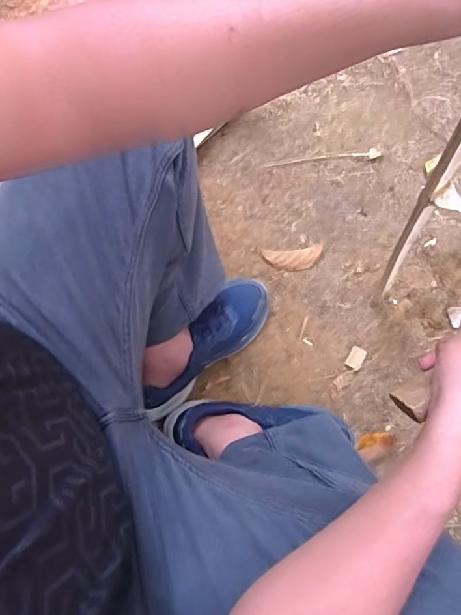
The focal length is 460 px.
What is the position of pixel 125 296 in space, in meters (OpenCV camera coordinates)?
(-0.113, -0.012, 0.497)

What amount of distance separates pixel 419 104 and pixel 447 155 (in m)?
0.592

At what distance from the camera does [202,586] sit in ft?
1.326

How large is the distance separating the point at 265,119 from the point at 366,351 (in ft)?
1.569

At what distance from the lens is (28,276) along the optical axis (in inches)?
18.49

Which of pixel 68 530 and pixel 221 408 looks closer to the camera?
pixel 68 530

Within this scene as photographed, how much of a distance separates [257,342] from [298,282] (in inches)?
5.13

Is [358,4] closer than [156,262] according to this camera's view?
Yes

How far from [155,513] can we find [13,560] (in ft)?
0.790

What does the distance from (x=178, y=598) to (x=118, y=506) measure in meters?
0.109

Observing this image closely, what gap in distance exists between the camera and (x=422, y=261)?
2.729 feet

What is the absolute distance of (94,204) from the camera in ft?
1.509

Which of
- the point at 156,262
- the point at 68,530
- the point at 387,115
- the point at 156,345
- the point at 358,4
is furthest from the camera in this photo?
the point at 387,115

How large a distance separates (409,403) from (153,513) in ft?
0.852

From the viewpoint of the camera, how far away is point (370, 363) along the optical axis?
0.804 meters

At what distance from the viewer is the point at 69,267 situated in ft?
1.550

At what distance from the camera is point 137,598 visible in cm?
40.9

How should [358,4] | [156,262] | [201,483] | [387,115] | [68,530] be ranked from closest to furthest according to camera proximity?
[358,4], [68,530], [201,483], [156,262], [387,115]

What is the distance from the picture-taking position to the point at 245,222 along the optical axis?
85.7cm

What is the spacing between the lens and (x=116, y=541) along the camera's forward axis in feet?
1.116

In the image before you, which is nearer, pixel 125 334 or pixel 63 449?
pixel 63 449

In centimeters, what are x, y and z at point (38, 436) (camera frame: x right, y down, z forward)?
(-12.5, 8.4, 30.0)

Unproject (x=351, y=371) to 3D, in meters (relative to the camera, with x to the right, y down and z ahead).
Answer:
(0.208, 0.110, 0.792)
